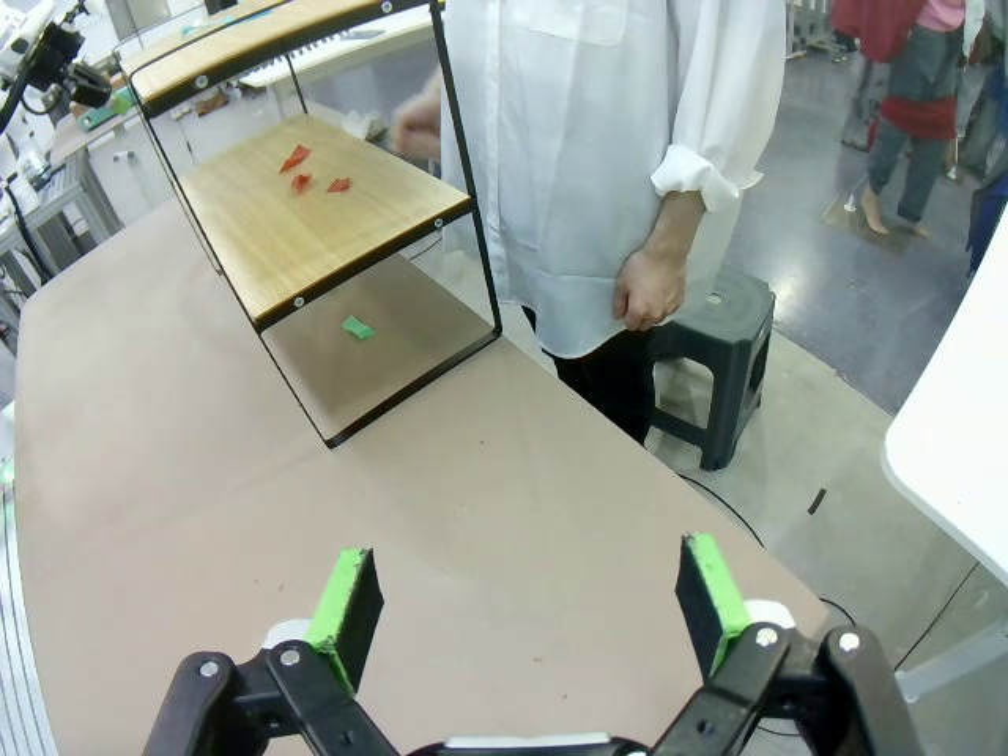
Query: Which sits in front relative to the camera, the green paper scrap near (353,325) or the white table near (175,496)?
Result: white table
